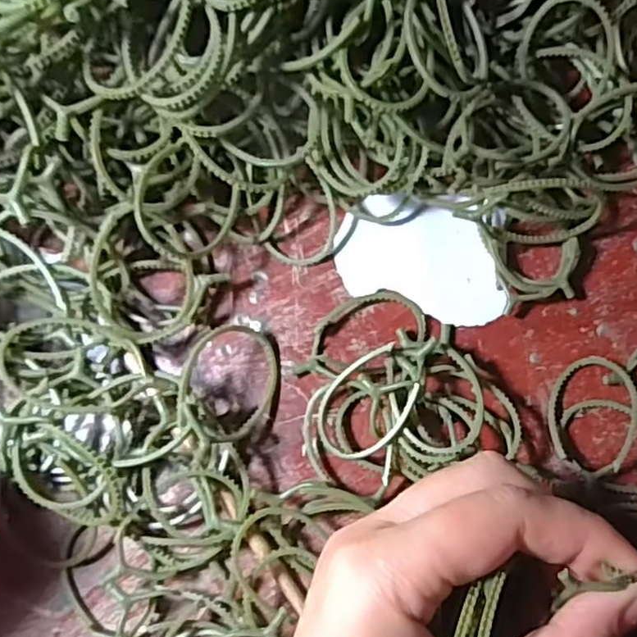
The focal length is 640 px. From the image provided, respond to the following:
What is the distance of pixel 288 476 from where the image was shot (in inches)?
9.19

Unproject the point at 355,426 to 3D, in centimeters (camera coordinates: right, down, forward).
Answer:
(1.6, 4.1, 23.4)

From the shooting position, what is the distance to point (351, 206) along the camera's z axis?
0.818 feet

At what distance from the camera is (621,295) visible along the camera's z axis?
8.92 inches

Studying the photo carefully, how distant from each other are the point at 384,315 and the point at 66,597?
14.9 centimetres

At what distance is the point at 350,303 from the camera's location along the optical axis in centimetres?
24.4

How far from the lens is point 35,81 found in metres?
0.23

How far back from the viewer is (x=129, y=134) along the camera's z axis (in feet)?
0.78

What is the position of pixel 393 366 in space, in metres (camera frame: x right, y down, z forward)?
(0.029, 0.018, 0.225)

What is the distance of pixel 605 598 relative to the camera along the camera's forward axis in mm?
149

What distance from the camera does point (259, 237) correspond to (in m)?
0.25

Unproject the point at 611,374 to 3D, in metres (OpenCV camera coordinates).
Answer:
(0.110, 0.021, 0.218)

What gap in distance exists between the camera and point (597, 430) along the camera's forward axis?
21.6 cm
